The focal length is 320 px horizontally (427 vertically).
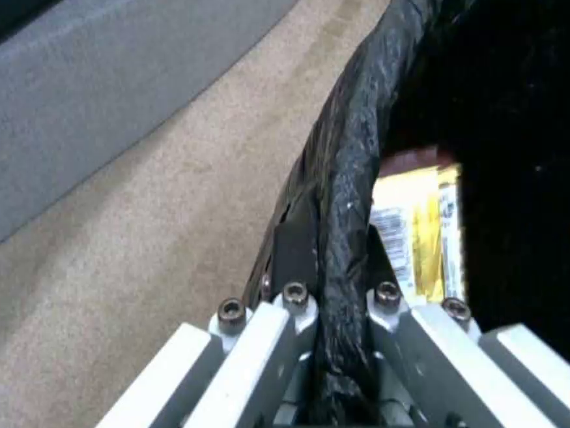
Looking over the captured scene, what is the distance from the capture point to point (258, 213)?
0.47 meters

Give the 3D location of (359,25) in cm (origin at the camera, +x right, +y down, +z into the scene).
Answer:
(16.7, -31.4, 70.4)

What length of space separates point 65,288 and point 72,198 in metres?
0.10

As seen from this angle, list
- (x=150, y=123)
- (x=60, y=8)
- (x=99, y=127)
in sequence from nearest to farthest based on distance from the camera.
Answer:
1. (x=60, y=8)
2. (x=99, y=127)
3. (x=150, y=123)

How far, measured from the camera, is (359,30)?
0.70 m

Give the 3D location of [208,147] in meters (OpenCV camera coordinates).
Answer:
(-0.123, -0.080, 0.514)

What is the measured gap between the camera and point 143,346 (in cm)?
37.9

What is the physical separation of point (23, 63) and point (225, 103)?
28.3cm

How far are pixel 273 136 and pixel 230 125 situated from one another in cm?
7.5

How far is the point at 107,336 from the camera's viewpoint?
0.38 m

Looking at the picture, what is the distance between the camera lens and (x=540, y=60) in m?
0.17

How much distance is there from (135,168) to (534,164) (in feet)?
1.58

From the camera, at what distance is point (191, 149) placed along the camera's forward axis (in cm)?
51.1

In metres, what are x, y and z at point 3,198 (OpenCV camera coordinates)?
(-0.336, -0.014, 0.383)

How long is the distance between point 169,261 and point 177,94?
21.3 cm

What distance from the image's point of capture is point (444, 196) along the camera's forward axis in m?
0.17

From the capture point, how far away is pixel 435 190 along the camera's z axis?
170mm

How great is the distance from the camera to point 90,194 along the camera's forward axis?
18.02 inches

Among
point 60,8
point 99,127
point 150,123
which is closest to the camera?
point 60,8

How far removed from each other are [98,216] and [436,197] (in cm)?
43.8

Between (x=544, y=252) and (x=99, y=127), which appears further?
(x=99, y=127)

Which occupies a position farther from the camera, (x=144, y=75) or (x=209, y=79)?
(x=209, y=79)

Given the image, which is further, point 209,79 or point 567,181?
point 209,79
